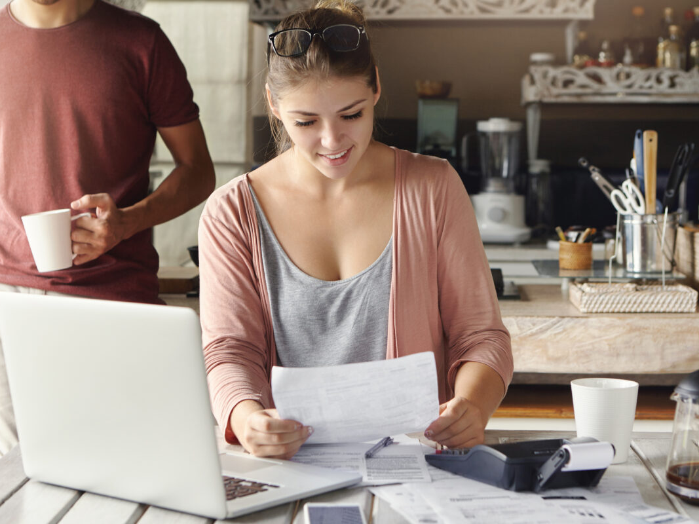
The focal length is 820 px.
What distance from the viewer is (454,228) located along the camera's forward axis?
1355mm

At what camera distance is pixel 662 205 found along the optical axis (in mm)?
2421

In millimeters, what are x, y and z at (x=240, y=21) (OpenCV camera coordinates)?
(-468, -1033, 3508)

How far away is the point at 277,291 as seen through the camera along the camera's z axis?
1358 millimetres

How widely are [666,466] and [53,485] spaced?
77cm

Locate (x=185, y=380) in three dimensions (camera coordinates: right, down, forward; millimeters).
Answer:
(-171, 124, 849)

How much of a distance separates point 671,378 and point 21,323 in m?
1.72

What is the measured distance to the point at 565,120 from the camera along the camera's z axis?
355 cm

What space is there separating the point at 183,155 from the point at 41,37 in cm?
38

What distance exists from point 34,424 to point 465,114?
9.50 ft

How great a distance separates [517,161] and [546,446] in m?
2.34

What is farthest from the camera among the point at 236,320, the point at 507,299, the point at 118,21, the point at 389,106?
the point at 389,106

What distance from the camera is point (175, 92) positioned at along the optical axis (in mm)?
1771

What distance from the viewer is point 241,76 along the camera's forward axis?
354cm

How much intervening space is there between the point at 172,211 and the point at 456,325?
2.38ft

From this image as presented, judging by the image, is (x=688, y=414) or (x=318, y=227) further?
(x=318, y=227)

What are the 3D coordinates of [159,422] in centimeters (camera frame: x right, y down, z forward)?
(-21, 17, 88)

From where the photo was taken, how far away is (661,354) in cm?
191

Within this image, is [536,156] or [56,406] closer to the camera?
[56,406]

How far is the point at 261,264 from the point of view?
4.44ft

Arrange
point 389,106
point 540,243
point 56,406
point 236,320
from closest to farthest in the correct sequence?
point 56,406 → point 236,320 → point 540,243 → point 389,106

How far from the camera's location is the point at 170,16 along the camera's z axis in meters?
3.54

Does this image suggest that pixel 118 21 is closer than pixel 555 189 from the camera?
Yes
